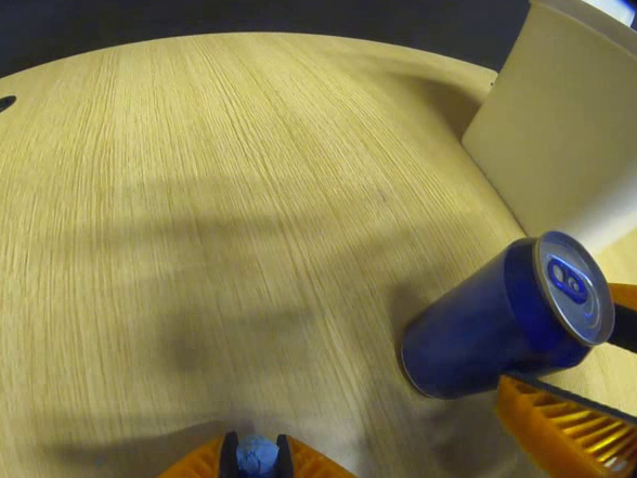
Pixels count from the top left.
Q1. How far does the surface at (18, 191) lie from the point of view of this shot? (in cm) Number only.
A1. 18.7

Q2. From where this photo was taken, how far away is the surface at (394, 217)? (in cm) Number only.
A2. 25.6

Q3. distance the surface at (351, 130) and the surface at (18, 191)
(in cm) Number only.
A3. 28.7

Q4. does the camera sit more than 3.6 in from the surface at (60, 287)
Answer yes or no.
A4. Yes.

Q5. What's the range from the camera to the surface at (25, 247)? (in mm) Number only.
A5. 165

